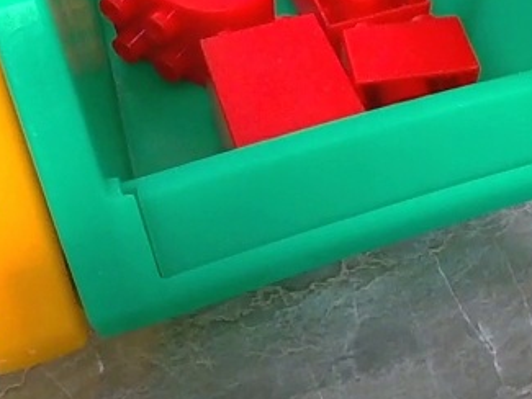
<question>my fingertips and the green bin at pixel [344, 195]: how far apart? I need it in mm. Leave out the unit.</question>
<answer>44</answer>
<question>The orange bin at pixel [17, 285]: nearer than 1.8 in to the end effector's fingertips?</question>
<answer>No</answer>
